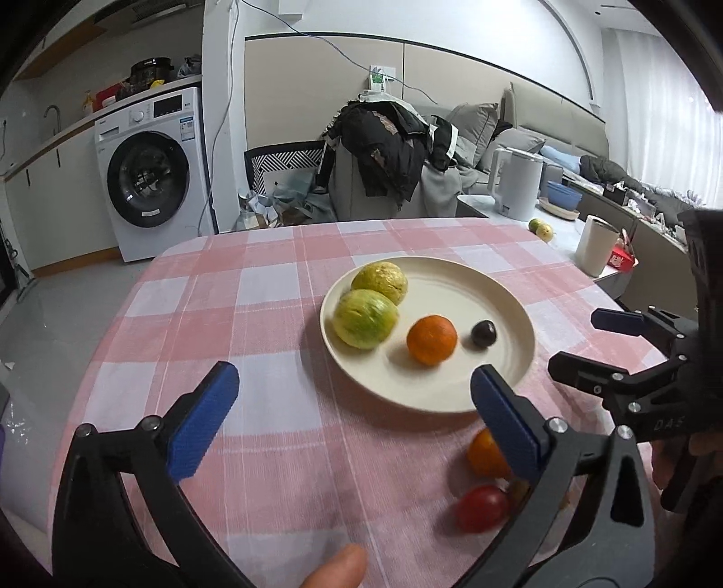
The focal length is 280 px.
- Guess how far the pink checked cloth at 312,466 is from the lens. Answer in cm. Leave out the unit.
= 15.0
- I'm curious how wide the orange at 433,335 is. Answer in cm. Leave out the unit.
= 4.0
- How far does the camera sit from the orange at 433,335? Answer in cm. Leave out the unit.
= 20.4
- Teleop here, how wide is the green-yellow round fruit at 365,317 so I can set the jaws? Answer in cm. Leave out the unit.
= 4.6
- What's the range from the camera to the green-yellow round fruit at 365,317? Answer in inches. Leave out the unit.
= 8.1
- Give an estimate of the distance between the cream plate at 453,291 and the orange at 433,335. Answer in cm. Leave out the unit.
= 11.4
